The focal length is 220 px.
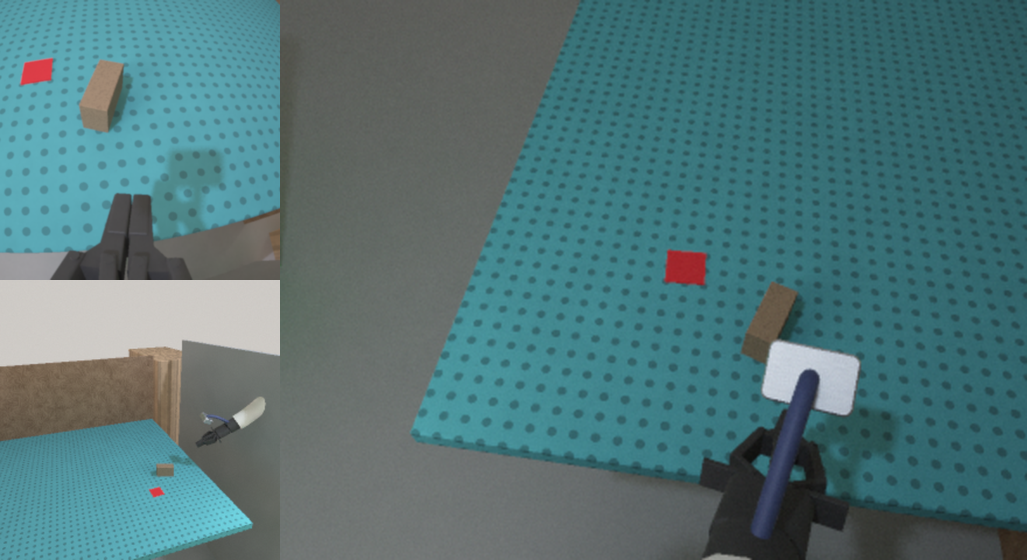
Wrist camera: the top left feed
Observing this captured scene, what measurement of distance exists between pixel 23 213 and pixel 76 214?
0.066 m

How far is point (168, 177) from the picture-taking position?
0.896 feet

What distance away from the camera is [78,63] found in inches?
13.81

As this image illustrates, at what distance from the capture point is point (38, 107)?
0.992 ft

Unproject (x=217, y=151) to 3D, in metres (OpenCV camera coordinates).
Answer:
(0.107, 0.016, 0.298)

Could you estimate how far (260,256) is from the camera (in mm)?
995

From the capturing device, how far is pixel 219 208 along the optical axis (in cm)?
25.9

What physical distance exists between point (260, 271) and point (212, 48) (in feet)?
2.874

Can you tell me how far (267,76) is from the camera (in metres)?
0.396

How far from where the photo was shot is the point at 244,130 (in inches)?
12.61

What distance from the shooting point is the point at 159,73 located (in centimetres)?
35.7

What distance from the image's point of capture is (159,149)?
290 millimetres

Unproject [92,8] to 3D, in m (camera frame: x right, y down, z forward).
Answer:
(-0.113, -0.296, 0.442)

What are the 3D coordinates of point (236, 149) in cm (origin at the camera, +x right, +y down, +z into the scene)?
(13.9, 1.3, 30.3)
